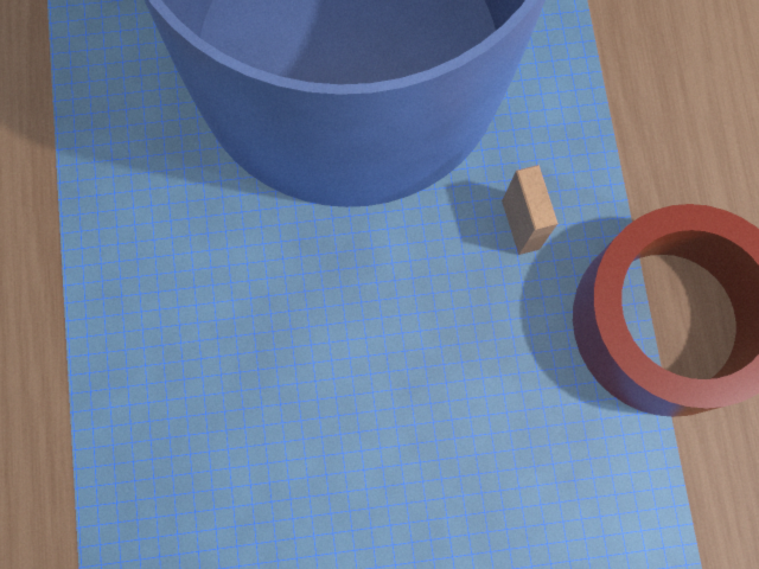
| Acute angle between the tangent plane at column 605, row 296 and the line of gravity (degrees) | 90 degrees |
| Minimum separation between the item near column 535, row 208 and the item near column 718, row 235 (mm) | 27mm |
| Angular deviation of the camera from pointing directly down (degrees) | 13 degrees |
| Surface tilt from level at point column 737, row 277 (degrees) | 90 degrees |
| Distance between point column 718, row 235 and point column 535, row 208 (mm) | 94mm |
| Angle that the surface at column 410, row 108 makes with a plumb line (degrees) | 0 degrees |
